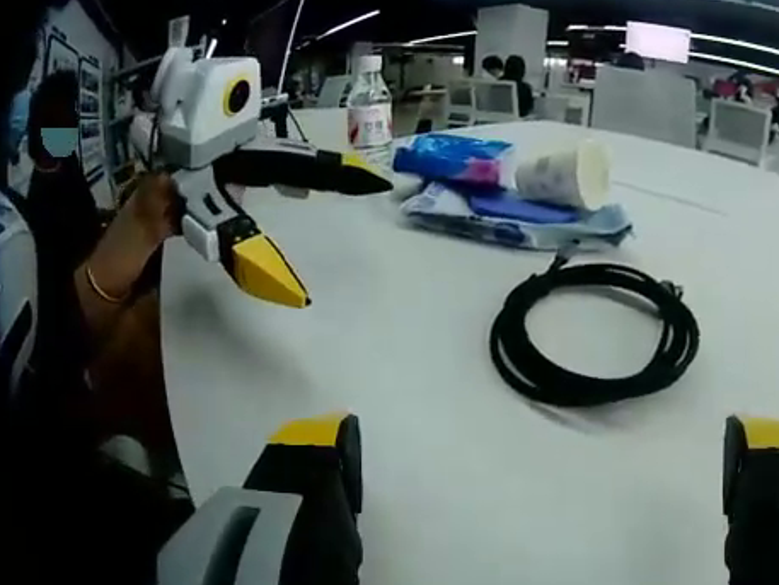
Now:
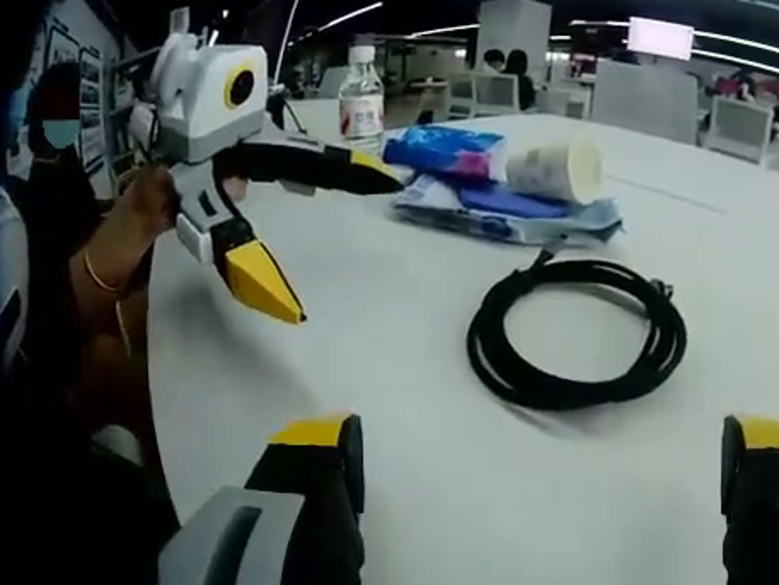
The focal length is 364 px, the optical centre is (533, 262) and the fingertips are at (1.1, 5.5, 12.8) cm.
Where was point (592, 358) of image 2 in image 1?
[609, 356]
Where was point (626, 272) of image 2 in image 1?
[638, 274]
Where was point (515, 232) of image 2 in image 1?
[528, 238]
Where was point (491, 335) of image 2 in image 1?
[513, 336]
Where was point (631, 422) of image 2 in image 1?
[650, 416]
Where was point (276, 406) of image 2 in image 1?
[288, 405]
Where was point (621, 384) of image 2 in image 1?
[638, 380]
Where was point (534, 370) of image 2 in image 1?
[556, 369]
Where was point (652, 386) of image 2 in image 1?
[668, 381]
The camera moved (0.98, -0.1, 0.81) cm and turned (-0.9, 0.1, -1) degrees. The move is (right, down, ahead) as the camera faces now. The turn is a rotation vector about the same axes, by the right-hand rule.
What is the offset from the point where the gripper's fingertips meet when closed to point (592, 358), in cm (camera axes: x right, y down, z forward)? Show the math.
Match in image 1: (609, 356)
Lens distortion: too large to triangulate
Estimated depth ≈ 19.5 cm
Right of the camera ≈ 3.3 cm
Down from the camera ≈ 5.3 cm
From the fingertips = (right, down, depth) − fingertips = (3.3, 5.3, 19.5) − (1.1, 5.5, 12.8) = (2.2, -0.2, 6.7) cm
Would the fingertips close on that exact spot? no
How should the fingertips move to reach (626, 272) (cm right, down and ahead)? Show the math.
Match in image 1: (638, 274)
Lens distortion: too large to triangulate
Estimated depth ≈ 24.3 cm
Right of the camera ≈ 6.4 cm
Down from the camera ≈ 0.6 cm
From the fingertips = (right, down, depth) − fingertips = (6.4, 0.6, 24.3) − (1.1, 5.5, 12.8) = (5.3, -4.9, 11.5) cm
Would the fingertips close on that exact spot? no
